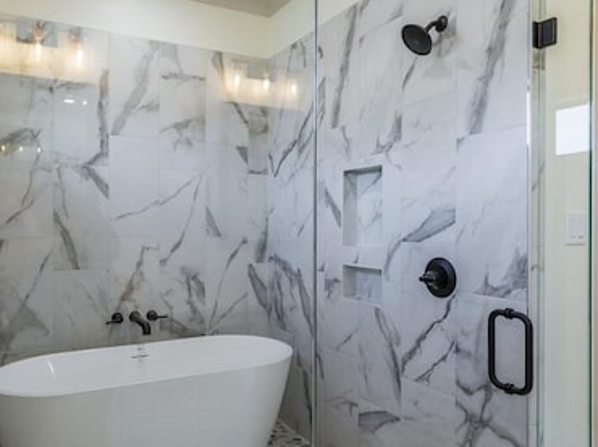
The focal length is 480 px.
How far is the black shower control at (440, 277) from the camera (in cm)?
187.0
